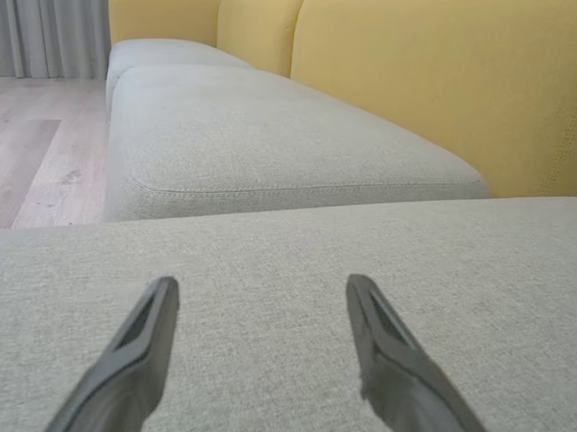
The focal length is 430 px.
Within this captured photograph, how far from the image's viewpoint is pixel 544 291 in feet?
0.865

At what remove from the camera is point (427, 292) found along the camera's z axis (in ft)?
0.811

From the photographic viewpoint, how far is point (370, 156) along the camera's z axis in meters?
0.634

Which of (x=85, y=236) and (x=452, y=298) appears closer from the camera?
(x=452, y=298)

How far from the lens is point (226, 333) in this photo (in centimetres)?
19.6

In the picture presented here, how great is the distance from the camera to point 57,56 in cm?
307.3

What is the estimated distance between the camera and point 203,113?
73.0 cm

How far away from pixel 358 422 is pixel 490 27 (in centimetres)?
76.4

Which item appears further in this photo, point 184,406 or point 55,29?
point 55,29

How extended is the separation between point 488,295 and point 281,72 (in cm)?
148.5

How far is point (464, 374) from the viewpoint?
18.8 centimetres

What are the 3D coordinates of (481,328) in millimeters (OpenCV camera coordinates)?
(100, 59, 221)

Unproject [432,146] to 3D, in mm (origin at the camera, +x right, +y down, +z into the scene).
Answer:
(246, -118, 758)

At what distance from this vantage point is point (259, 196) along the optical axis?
0.534m

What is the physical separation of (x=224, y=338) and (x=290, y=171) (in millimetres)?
393

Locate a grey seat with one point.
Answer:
(260,140)

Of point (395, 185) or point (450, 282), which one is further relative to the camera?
point (395, 185)

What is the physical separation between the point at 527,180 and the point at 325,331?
0.604 metres
